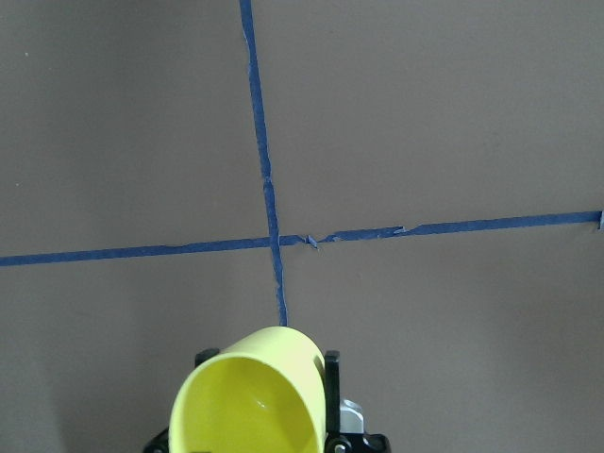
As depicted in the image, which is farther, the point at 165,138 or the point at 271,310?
the point at 271,310

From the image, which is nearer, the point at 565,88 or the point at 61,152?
the point at 565,88

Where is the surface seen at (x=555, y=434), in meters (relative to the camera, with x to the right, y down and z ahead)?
(0.259, 0.215, 0.445)

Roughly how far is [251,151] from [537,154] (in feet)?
0.86

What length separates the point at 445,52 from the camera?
15.07 inches

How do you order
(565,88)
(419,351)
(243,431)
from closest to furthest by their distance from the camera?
(243,431) < (565,88) < (419,351)

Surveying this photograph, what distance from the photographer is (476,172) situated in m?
0.40

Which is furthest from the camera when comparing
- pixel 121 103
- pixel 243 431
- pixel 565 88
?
pixel 121 103

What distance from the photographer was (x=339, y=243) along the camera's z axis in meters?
0.42

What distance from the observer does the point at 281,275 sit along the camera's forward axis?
43.5cm

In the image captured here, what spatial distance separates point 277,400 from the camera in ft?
0.74

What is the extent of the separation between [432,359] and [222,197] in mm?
265

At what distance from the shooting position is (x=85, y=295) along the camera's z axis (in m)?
0.46

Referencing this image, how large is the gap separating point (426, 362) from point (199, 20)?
15.48 inches

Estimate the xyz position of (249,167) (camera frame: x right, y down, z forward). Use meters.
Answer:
(-0.051, -0.055, 0.415)

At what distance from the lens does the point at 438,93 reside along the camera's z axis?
39.0cm

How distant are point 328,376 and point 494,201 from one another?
0.885 feet

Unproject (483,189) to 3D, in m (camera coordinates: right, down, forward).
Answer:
(0.167, -0.033, 0.403)

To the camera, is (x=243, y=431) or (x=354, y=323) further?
(x=354, y=323)

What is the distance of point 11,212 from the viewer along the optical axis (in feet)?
1.45

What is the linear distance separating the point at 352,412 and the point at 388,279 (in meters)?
0.21

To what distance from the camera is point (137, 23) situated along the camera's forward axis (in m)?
0.40

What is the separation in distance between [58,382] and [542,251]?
52.0cm
